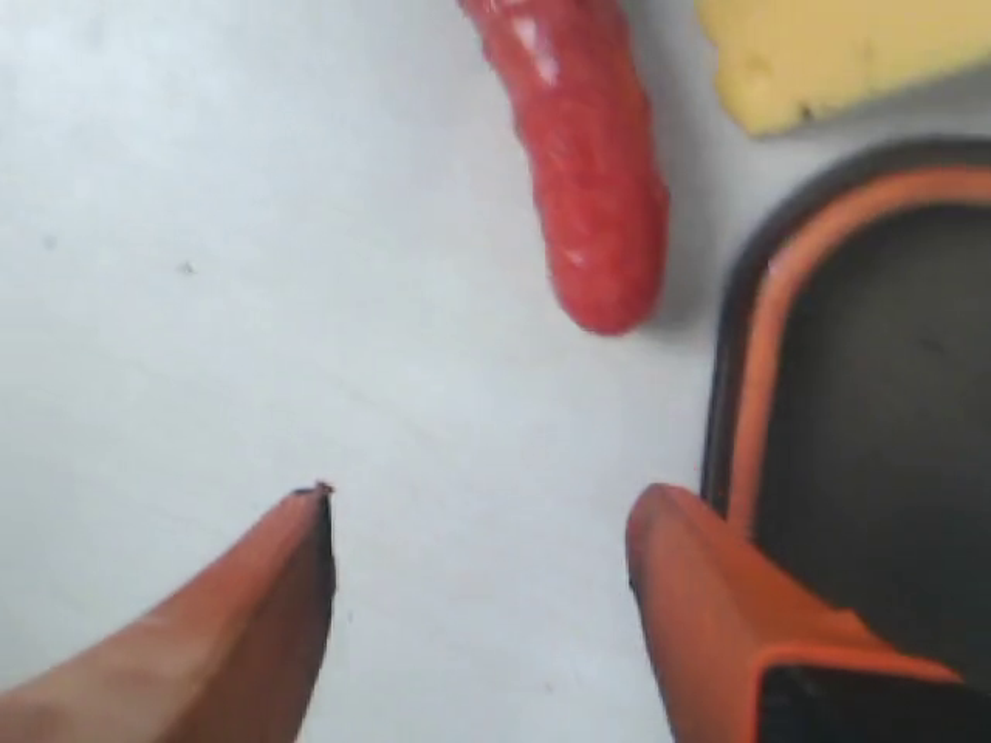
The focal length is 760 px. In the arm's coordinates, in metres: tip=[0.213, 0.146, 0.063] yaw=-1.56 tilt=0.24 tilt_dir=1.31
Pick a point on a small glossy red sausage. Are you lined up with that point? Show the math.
Small glossy red sausage: pixel (582, 172)
Going straight down, the gripper lands at: (555, 378)
Error right in the image ~ 0.007 m
Error up in the image ~ 0.053 m
Image right, in the arm's axes = (cos(yaw), sin(yaw)) = (cos(-1.56), sin(-1.56)) = (0.011, -1.000)
Image up, in the arm's axes = (-sin(yaw), cos(yaw)) = (1.000, 0.011)
Move = error right * image right + error up * image up = 0.007 * (0.011, -1.000) + 0.053 * (1.000, 0.011) = (0.053, -0.006) m
New position = tip + move = (0.213, 0.146) + (0.053, -0.006) = (0.266, 0.140) m
Length of the move = sqrt(0.053**2 + (-0.006)**2) = 0.053 m
Lined up (within 0.02 m)? 0.053 >= 0.02, so no
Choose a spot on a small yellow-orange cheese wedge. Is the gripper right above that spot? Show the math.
Small yellow-orange cheese wedge: pixel (821, 54)
Going straight down, the gripper lands at: (555, 378)
Error right in the image ~ 0.050 m
Error up in the image ~ 0.076 m
Image right, in the arm's axes = (cos(yaw), sin(yaw)) = (cos(-1.56), sin(-1.56)) = (0.011, -1.000)
Image up, in the arm's axes = (-sin(yaw), cos(yaw)) = (1.000, 0.011)
Move = error right * image right + error up * image up = 0.050 * (0.011, -1.000) + 0.076 * (1.000, 0.011) = (0.077, -0.049) m
New position = tip + move = (0.213, 0.146) + (0.077, -0.049) = (0.290, 0.097) m
Length of the move = sqrt(0.077**2 + (-0.049)**2) = 0.091 m
Lined up (within 0.02 m)? 0.091 >= 0.02, so no
